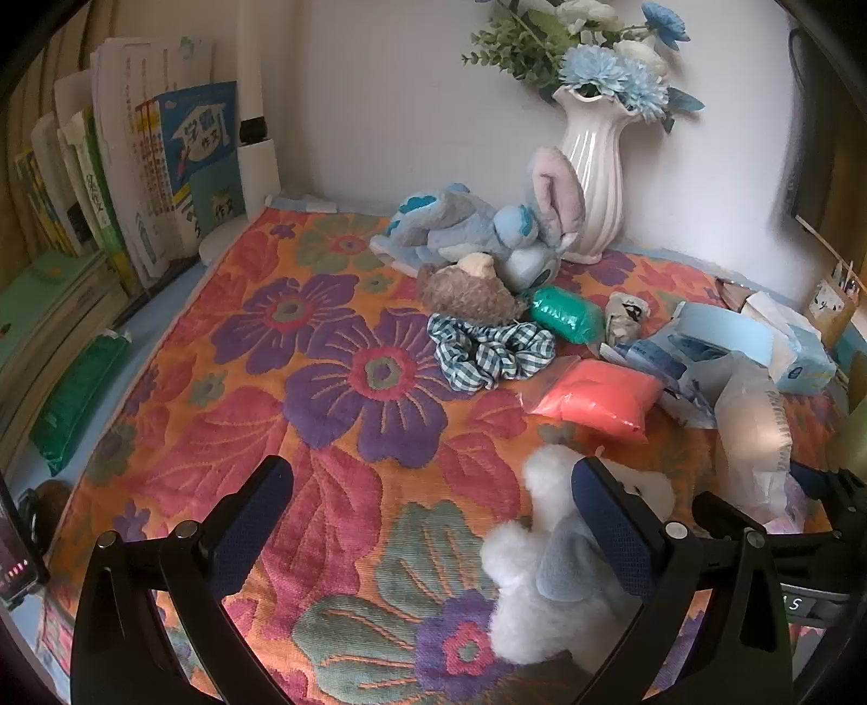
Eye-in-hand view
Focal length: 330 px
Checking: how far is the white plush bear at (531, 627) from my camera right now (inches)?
That's 3.0 in.
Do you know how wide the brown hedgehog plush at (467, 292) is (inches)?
Maybe 1.8 in.
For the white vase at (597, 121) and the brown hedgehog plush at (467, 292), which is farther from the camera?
The white vase, it's more distant.
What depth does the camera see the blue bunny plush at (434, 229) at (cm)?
It's about 16.7 cm away.
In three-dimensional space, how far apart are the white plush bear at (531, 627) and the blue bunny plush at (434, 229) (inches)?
About 7.1 in.
